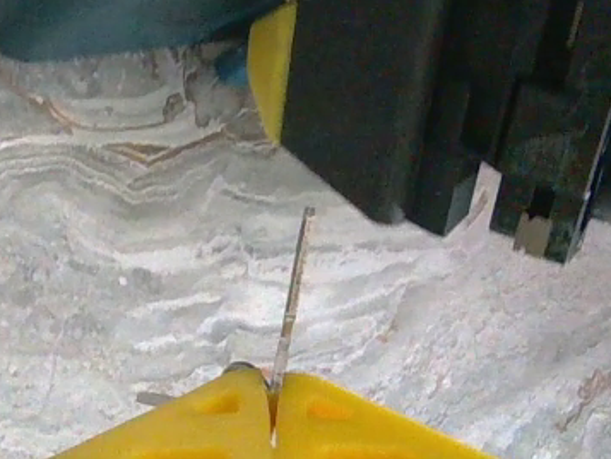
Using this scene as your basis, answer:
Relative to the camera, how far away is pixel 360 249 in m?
0.26

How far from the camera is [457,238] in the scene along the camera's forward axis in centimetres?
29.9

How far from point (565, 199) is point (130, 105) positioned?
12.5 centimetres

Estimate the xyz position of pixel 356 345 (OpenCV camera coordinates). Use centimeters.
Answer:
(1.8, 4.2, 25.3)

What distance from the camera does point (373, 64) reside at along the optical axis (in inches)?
5.91

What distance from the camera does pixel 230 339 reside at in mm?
216

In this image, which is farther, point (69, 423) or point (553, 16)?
point (69, 423)

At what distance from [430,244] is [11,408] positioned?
177 mm

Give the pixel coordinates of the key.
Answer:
(296,278)

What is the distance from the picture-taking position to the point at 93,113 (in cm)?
19.0

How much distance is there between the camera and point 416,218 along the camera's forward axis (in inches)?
6.35

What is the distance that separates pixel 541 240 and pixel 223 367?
0.11 m

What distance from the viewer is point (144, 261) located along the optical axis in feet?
0.65

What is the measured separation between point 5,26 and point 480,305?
0.742ft

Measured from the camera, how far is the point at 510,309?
1.051 feet

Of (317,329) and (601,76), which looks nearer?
(601,76)

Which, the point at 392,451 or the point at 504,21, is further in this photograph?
the point at 504,21

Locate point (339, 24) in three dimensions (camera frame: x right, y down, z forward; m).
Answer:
(0.008, -0.047, 0.152)
